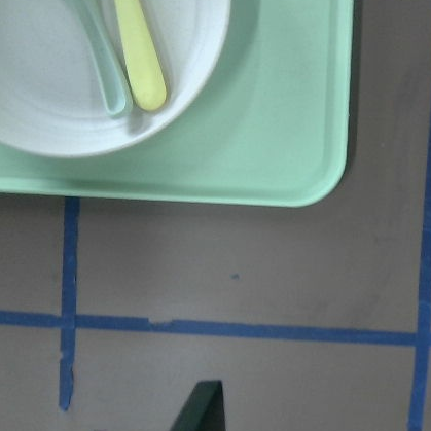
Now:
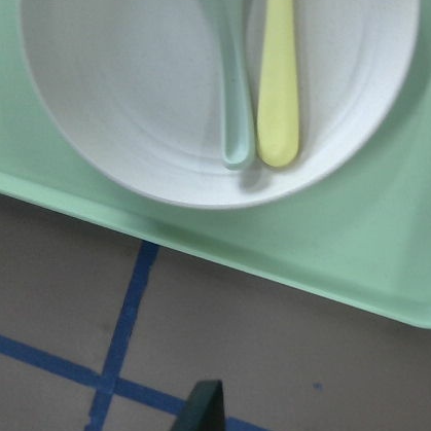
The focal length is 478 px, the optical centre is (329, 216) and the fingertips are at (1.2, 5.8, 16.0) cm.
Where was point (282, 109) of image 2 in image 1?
[144, 62]
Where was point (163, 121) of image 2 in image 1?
[54, 97]
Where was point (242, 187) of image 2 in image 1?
[130, 132]
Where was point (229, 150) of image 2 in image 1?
[111, 105]
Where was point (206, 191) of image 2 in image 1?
[102, 143]
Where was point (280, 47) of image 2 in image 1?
[131, 14]
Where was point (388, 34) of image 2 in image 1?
out of view
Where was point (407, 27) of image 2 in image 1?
out of view
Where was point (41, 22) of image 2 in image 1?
out of view
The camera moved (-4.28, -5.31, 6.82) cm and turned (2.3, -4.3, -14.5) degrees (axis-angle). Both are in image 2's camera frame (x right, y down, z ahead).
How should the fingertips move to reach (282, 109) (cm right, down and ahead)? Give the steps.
Match in image 1: (144, 62)
Lens distortion: small
Without the rotation = (144, 62) rotated by (-2.3, 4.3, 14.5) degrees = (226, 51)
Shift in y = 51 - 109 = -58 px
Pixels from centre = 51 - 216 = -165 px
Depth = (focal length * move down - pixels from centre * move ahead) / shift = (478 * (-5.31) - (-165) * 6.82) / (-58) = (-2538.18 - (-1125.3)) / (-58) = -1412.88 / (-58) = 24.4 cm
Right of the camera = (x - centre x) * depth / focal length = (282 - 329) * 24.4 / 478 = -2.4 cm
Down from the camera = (y - centre y) * depth / focal length = (109 - 216) * 24.4 / 478 = -5.5 cm
From the fingertips = (right, down, depth) - fingertips = (-2.4, -5.5, 24.4) - (1.2, 5.8, 16.0) = (-3.6, -11.3, 8.4) cm
Between the fingers? no
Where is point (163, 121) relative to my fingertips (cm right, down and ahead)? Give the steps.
Match in image 1: (54, 97)
Lens distortion: small
Without the rotation = (54, 97) rotated by (-2.3, 4.3, 14.5) degrees = (136, 64)
Shift in y = 64 - 121 = -57 px
Pixels from centre = 64 - 216 = -152 px
Depth = (focal length * move down - pixels from centre * move ahead) / shift = (478 * (-5.31) - (-152) * 6.82) / (-57) = (-2538.18 - (-1036.64)) / (-57) = -1501.54 / (-57) = 26.3 cm
Right of the camera = (x - centre x) * depth / focal length = (163 - 329) * 26.3 / 478 = -9.1 cm
Down from the camera = (y - centre y) * depth / focal length = (121 - 216) * 26.3 / 478 = -5.2 cm
From the fingertips = (right, down, depth) - fingertips = (-9.1, -5.2, 26.3) - (1.2, 5.8, 16.0) = (-10.3, -11.0, 10.3) cm
Between the fingers? no
